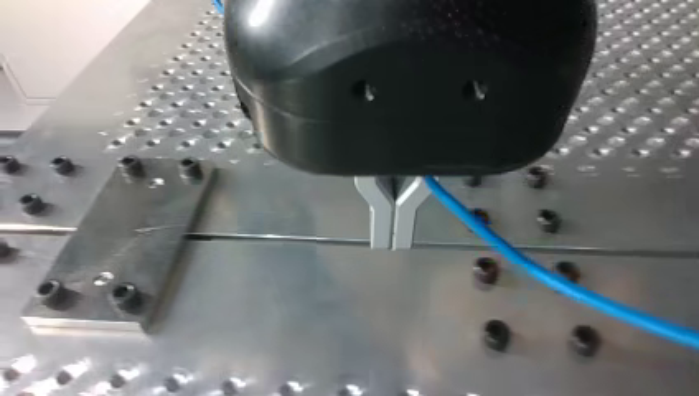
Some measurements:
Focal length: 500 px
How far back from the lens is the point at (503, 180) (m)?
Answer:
about 0.246 m
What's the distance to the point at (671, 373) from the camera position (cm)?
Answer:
about 17.0 cm
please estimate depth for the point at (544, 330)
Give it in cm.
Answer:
about 18.4 cm
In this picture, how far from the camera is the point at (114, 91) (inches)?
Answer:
about 12.8 in
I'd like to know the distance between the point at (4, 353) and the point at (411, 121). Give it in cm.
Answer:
about 18.3 cm
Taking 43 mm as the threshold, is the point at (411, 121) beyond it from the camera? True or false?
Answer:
true
